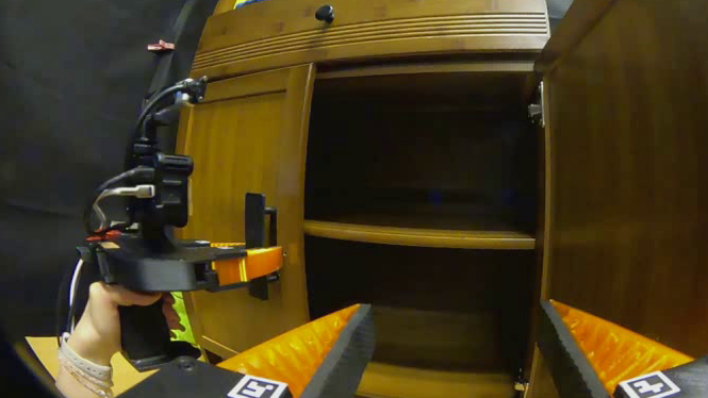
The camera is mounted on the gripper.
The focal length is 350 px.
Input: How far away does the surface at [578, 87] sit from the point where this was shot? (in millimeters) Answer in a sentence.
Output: The surface at [578, 87] appears at a camera distance of 196 millimeters.
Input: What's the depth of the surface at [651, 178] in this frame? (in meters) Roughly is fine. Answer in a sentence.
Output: Measured from the camera, the surface at [651, 178] is 0.11 meters away.
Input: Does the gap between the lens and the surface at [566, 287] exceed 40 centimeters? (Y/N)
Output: N
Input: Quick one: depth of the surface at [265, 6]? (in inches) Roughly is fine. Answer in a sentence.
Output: The surface at [265, 6] is at a depth of 18 inches.
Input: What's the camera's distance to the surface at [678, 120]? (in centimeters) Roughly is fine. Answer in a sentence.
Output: The depth of the surface at [678, 120] is 9 centimeters.
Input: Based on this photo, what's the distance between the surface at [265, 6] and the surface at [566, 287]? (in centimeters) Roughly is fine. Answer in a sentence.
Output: The estimated distance from the surface at [566, 287] to the surface at [265, 6] is 59 centimeters.
